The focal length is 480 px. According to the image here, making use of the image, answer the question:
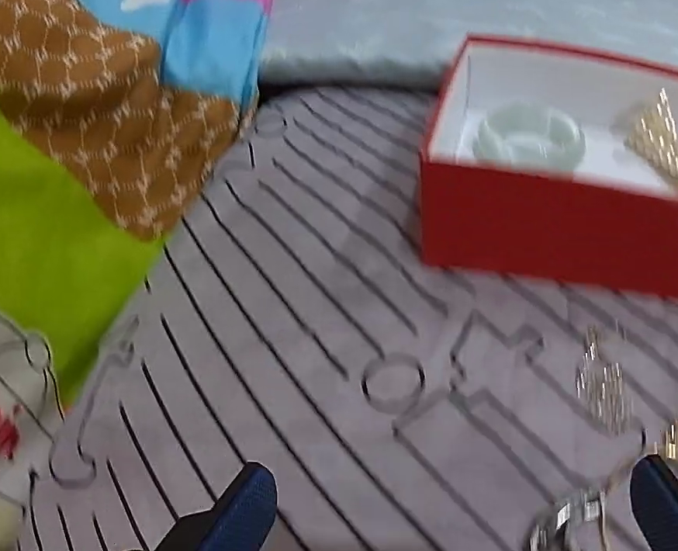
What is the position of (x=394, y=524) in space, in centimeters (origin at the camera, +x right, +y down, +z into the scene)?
(1.7, 8.9, 15.6)

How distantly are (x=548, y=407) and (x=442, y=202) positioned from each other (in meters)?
0.10

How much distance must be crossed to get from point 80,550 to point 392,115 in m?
0.34

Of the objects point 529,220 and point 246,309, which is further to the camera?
point 246,309

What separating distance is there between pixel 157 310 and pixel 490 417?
17.4 centimetres

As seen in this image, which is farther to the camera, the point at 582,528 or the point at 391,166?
the point at 391,166

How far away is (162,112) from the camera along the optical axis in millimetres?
384

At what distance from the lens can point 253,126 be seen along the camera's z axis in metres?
0.37

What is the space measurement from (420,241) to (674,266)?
131 mm

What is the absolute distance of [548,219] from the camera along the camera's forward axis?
0.630ft

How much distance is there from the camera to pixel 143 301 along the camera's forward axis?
24.7 cm

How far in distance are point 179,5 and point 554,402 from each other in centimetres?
45.6

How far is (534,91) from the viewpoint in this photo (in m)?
0.32

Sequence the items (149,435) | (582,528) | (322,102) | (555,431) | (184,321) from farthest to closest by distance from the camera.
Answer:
(322,102) → (184,321) → (149,435) → (555,431) → (582,528)

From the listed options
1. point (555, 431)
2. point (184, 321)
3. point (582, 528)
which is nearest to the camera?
point (582, 528)

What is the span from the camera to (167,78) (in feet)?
1.25

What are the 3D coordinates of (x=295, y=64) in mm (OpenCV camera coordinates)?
(-44, -178, 379)

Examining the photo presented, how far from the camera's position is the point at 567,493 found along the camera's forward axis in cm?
15.1

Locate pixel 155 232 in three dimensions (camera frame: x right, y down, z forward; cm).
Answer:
(-14.6, -3.6, 35.8)

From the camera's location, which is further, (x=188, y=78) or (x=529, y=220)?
(x=188, y=78)

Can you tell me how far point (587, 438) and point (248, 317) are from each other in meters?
0.16

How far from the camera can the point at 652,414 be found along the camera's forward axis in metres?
0.16

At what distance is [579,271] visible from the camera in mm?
208
